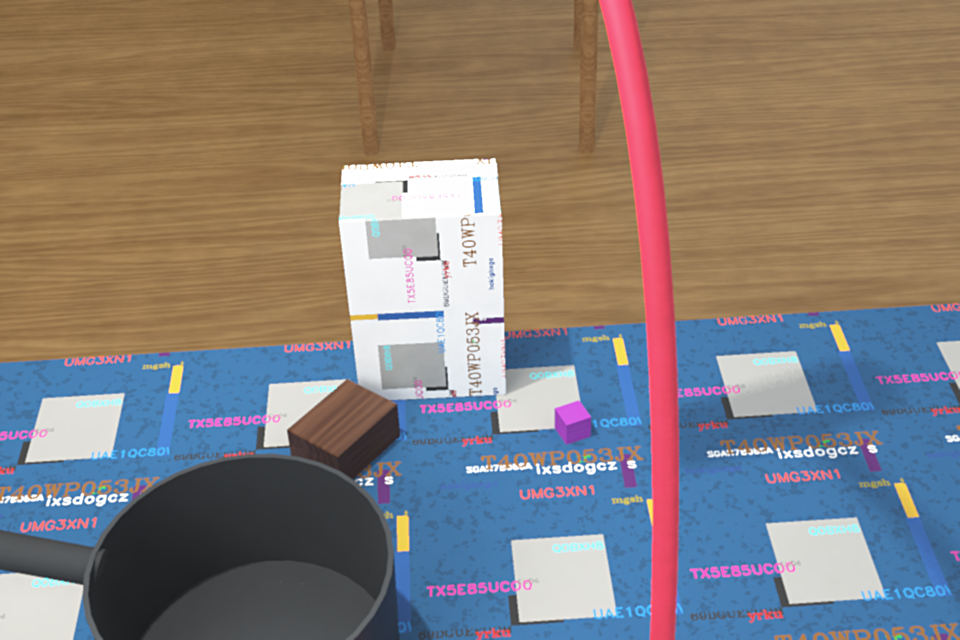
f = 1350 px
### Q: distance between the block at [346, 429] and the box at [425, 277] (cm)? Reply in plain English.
The distance is about 11.6 centimetres.

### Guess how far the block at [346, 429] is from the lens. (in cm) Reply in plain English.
Looks like 91.4 centimetres.

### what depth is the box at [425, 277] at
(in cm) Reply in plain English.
About 91.2 centimetres.

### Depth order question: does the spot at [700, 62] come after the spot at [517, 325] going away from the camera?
Yes.

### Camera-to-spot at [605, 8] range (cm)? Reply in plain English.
Roughly 52.3 centimetres.

